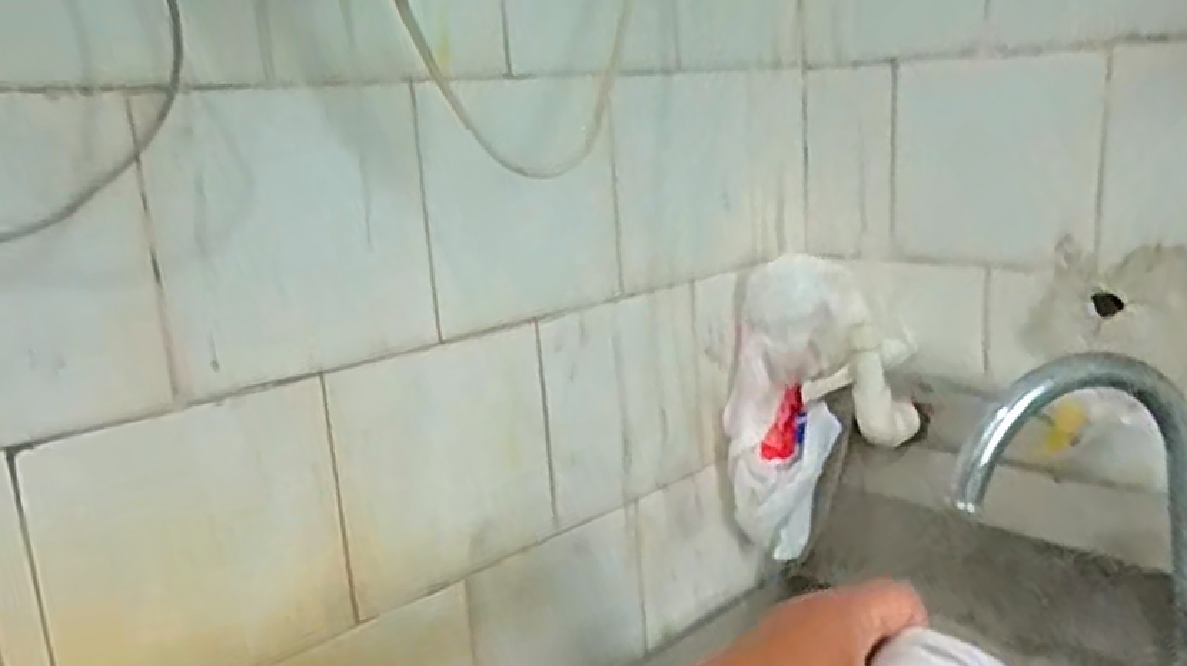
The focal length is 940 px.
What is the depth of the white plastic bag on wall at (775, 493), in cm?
73.5
